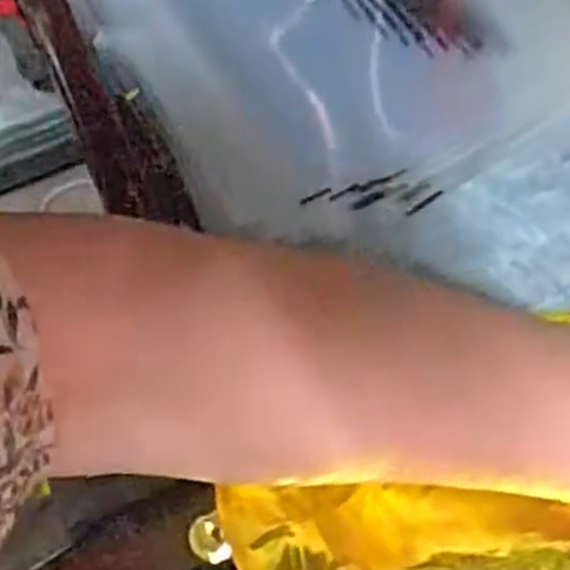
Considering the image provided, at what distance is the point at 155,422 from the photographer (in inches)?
10.53

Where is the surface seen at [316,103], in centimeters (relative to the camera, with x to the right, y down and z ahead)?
(1.4, -8.4, 39.5)

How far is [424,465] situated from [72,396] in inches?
4.36

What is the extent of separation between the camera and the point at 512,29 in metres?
0.419

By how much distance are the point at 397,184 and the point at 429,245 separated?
0.032 m

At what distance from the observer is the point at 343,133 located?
1.282 feet

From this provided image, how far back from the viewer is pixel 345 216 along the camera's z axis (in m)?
0.378

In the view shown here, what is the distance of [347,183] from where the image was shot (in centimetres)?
38.1

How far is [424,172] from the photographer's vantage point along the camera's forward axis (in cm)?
38.6

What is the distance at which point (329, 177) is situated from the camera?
382 mm

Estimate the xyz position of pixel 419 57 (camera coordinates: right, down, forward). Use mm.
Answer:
(65, -110, 412)

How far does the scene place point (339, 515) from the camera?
0.328 metres

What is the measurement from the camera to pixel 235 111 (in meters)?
0.400

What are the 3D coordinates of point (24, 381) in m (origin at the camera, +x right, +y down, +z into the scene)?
(-0.070, 0.025, 0.238)

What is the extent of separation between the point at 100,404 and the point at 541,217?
0.214 metres

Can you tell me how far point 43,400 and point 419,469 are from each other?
4.65 inches
